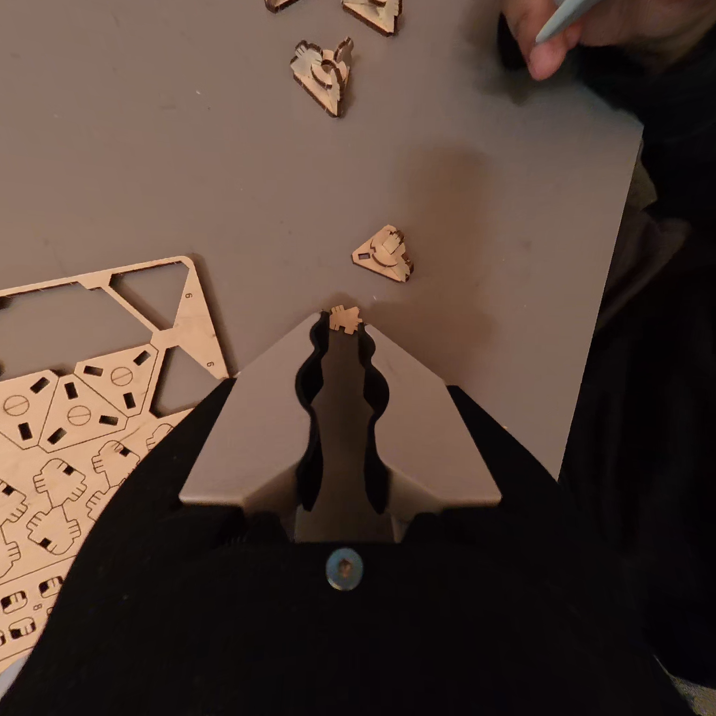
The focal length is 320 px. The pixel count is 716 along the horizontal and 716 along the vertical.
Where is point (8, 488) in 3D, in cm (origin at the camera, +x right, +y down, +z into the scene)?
(-12.7, 4.7, 11.3)

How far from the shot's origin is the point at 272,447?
75mm

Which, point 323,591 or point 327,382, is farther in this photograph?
point 327,382

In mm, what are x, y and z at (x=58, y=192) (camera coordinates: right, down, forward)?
(-122, -67, 124)

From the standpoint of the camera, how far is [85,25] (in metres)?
0.129

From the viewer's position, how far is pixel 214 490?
0.065 m

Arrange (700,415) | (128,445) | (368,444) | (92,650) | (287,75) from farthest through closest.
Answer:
(700,415) > (287,75) > (128,445) > (368,444) > (92,650)

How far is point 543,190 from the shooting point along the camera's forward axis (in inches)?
7.75

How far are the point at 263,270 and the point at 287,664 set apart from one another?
5.41 inches

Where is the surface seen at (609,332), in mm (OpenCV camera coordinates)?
(218, -22, 283)

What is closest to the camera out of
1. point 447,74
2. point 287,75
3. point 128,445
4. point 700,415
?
point 128,445

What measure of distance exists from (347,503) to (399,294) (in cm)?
10.7

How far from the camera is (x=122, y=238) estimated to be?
0.130 m

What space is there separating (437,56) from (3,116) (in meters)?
0.209

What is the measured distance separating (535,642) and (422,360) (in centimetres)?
13.0

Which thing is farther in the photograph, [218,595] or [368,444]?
[368,444]

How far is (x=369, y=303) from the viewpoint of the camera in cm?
16.1

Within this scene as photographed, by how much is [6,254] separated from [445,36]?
245mm

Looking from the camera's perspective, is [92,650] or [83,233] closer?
[92,650]

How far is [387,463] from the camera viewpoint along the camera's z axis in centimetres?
7.2

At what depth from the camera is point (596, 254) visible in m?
0.207

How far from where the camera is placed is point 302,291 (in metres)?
0.152
